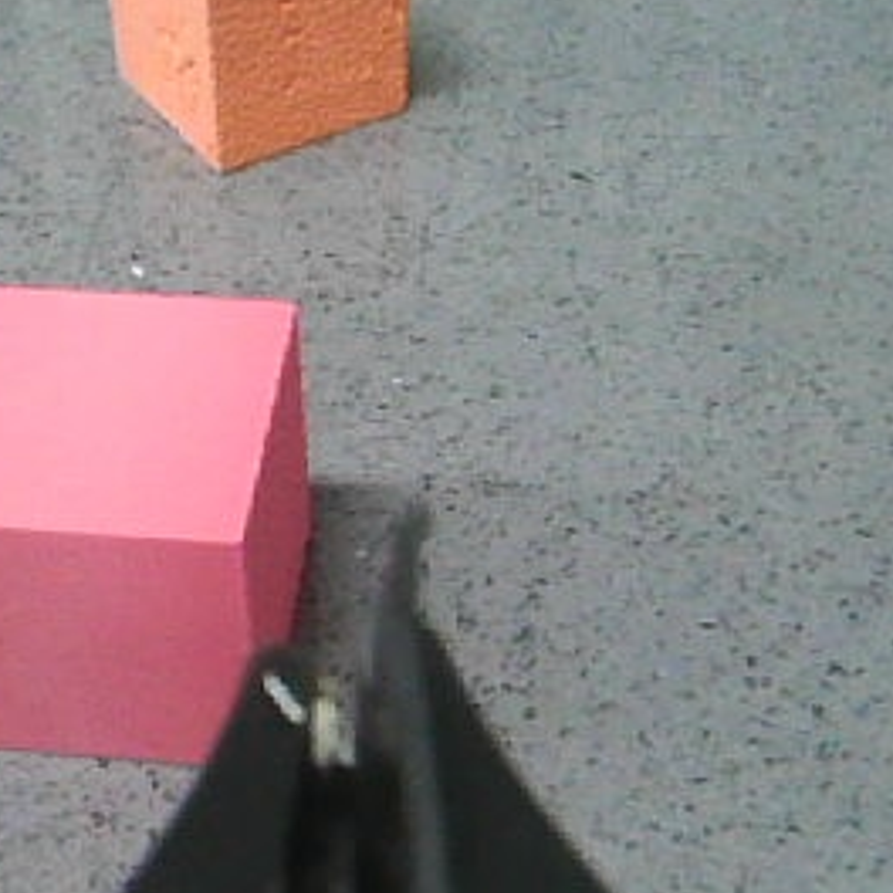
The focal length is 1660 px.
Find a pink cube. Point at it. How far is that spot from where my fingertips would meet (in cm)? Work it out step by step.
Where the fingertips would meet: at (359, 769), depth ≈ 11.7 cm
Pink cube: at (93, 512), depth ≈ 26.6 cm
Ahead = object depth − fingertip depth = 26.6 − 11.7 = 14.9 cm
Right of the fingertips ≈ -3.9 cm
Down from the fingertips ≈ 0.0 cm
Total distance = √(ahead² + right² + down²) = √(14.9² + (-3.9)² + 0.0²) = 15.4 cm
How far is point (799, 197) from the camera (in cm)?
42.6
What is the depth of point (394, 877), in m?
0.087
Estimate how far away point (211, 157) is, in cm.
44.4
